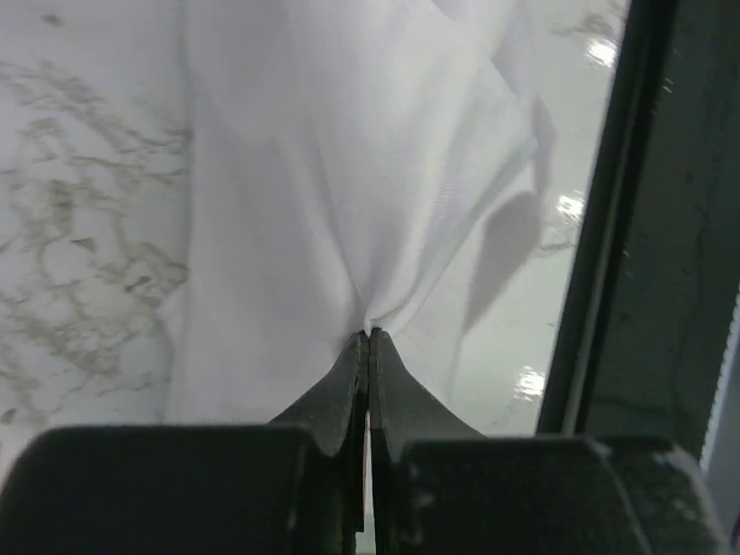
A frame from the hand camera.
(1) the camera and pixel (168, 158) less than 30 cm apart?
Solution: yes
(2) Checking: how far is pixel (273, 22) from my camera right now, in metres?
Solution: Somewhere near 0.241 m.
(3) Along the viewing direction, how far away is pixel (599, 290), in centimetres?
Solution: Pixel (599, 290) sits about 33.0 cm away.
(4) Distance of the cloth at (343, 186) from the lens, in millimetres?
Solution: It's roughly 143 mm from the lens.
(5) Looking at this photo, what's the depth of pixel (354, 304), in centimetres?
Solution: I'd say 14.9 cm.
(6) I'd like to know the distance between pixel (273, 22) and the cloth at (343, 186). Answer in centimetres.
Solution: approx 14.7 cm
